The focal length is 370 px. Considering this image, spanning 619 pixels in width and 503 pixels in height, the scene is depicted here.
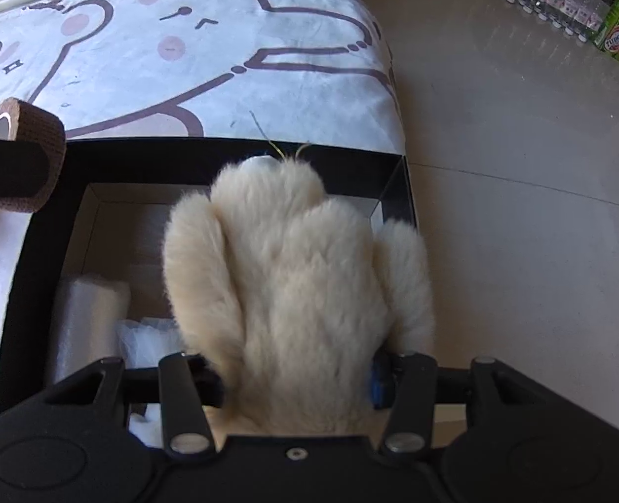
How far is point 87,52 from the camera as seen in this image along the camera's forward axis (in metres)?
0.301

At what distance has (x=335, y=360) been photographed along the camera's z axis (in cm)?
9.8

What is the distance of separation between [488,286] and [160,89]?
1.444 feet

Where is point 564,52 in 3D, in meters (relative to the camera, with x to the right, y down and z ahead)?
(0.773, -0.591, 0.780)

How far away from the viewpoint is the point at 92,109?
0.266m

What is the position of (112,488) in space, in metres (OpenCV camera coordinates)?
(-0.029, 0.036, 0.040)

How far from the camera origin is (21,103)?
94mm

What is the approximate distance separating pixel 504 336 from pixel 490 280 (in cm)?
7.8

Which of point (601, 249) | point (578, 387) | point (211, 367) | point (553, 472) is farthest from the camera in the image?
point (601, 249)

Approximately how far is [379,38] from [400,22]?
1.325 feet

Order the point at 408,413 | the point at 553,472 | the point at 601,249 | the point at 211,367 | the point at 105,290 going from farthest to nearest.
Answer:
the point at 601,249, the point at 105,290, the point at 211,367, the point at 408,413, the point at 553,472

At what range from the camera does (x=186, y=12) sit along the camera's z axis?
33.8cm

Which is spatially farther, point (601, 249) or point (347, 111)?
point (601, 249)

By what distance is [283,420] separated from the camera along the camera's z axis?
95 millimetres

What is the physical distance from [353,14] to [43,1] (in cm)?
45.6

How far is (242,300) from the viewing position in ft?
0.341

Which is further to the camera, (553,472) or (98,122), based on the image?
(98,122)

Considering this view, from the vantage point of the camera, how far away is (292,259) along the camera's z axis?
10.6 cm

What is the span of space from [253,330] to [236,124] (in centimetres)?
21.2

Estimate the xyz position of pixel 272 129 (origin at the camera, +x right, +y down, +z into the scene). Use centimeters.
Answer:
(-2.8, -9.4, 27.2)

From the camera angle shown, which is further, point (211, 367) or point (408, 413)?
point (211, 367)

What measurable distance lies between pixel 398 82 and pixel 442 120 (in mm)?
105

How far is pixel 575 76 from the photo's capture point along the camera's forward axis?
0.725 meters
